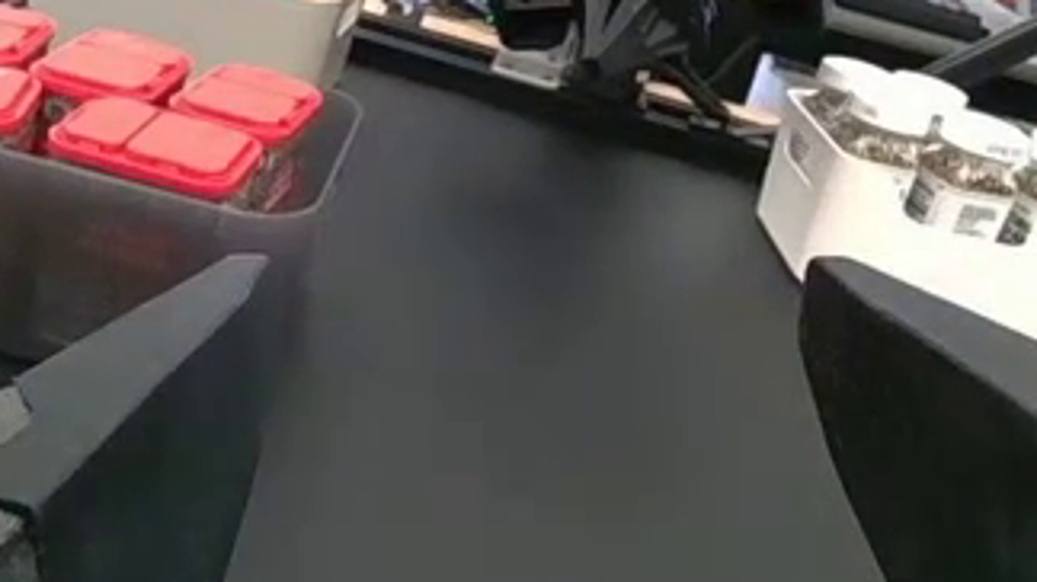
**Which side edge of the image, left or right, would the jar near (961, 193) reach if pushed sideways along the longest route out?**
Left

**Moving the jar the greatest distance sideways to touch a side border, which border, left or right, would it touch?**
Left

